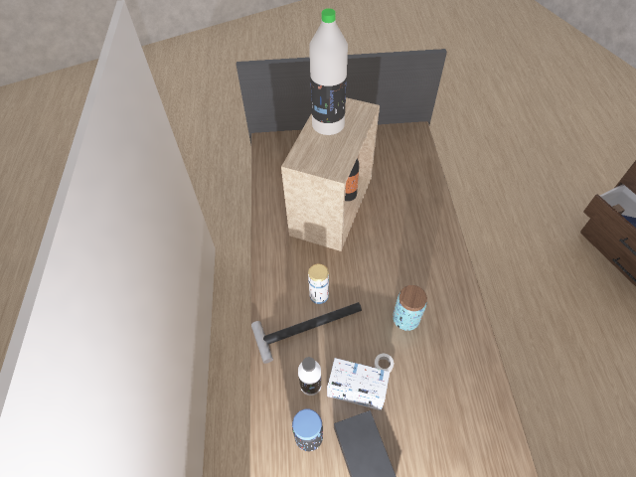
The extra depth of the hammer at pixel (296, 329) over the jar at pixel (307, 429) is 24.2 cm.
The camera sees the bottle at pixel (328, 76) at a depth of 107.6 cm.
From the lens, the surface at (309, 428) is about 97.6 cm away.
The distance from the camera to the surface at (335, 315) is 123.7 cm.
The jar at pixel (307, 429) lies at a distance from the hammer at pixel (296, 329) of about 29.4 cm.
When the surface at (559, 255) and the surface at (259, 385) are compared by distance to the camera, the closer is the surface at (259, 385).
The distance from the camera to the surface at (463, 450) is 106.7 cm.
